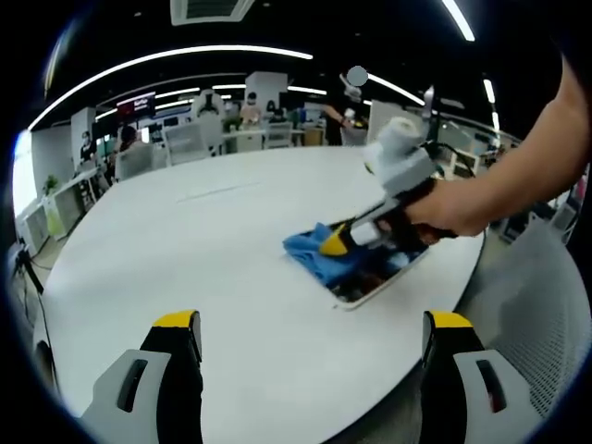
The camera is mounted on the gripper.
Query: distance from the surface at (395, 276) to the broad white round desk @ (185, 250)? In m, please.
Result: Roughly 0.335 m.
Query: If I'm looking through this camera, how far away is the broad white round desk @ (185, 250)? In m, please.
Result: Roughly 0.287 m.
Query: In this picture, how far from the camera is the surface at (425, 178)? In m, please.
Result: Roughly 0.178 m.
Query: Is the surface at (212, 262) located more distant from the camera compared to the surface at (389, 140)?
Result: Yes.
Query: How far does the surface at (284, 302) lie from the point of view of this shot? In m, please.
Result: Roughly 0.218 m.
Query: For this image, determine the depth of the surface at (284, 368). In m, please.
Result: Roughly 0.147 m.
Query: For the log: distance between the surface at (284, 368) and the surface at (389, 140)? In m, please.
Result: Roughly 0.245 m.
